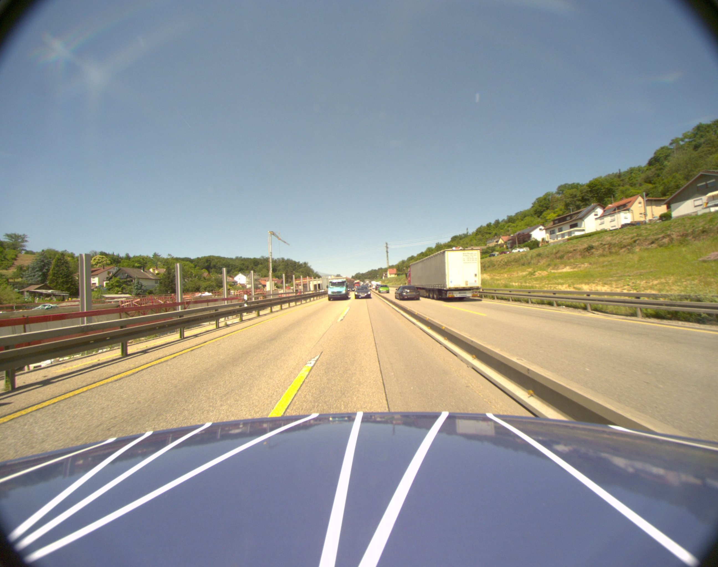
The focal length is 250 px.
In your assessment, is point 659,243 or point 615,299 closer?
point 615,299

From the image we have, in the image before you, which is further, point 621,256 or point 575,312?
point 621,256

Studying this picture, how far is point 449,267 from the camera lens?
17.8m

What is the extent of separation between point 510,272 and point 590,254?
13.8m

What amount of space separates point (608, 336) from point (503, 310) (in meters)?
6.88

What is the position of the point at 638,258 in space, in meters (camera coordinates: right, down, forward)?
(35.43, -3.60, 32.17)

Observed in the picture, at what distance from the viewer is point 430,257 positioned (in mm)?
22905

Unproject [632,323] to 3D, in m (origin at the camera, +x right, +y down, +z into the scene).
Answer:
(9.32, 1.27, 8.63)

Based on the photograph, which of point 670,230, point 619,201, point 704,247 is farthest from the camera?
point 619,201

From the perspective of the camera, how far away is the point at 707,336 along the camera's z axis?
21.8 ft

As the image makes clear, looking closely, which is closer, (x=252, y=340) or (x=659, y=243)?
(x=252, y=340)

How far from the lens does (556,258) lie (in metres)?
51.8

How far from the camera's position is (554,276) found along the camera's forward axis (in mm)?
31414

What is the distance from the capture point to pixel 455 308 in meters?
15.1

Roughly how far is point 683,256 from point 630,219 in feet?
160

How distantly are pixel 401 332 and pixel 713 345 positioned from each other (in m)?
7.25

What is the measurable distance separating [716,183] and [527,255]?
2995 centimetres

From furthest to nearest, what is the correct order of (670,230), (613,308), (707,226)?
(670,230)
(707,226)
(613,308)

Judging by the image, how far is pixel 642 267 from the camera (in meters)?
25.6

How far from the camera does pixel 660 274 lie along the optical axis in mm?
19811

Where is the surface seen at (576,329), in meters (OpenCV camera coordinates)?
(6.95, 1.38, 8.12)

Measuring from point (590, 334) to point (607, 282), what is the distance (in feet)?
66.9

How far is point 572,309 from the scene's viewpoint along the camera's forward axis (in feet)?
41.1
